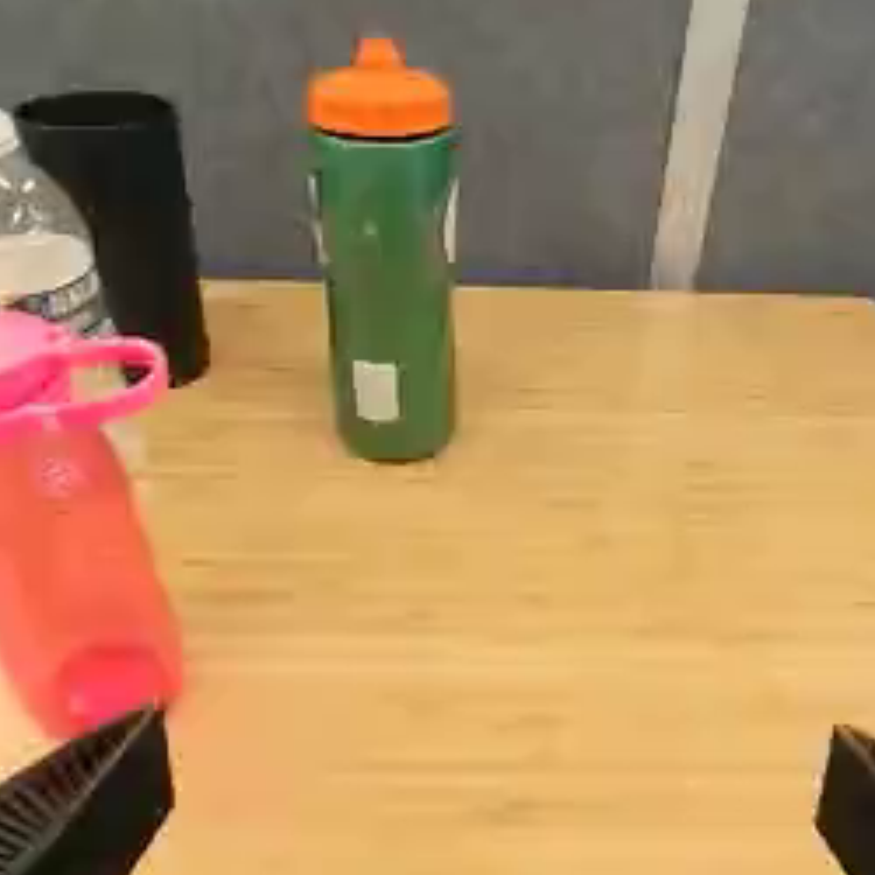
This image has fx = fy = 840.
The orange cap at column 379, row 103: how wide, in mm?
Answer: 66 millimeters
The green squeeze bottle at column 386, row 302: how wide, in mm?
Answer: 69 millimeters
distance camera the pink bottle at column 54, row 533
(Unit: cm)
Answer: 28.3 centimeters
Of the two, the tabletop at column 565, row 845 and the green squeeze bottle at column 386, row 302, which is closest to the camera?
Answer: the tabletop
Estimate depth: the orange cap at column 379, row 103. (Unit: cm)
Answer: 38.7 centimeters
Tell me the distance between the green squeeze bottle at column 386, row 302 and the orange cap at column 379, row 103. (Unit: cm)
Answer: 9.4 centimeters
